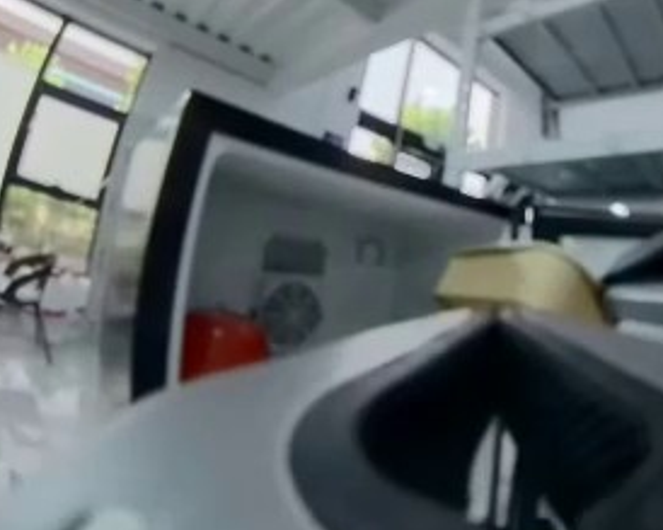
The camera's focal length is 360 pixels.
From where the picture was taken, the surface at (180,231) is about 0.8 ft away.
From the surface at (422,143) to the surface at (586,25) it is 15.3 ft.
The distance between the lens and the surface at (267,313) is 1.7 ft.
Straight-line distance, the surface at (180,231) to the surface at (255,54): 14.0 ft.
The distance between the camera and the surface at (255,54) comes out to 12.4 ft.
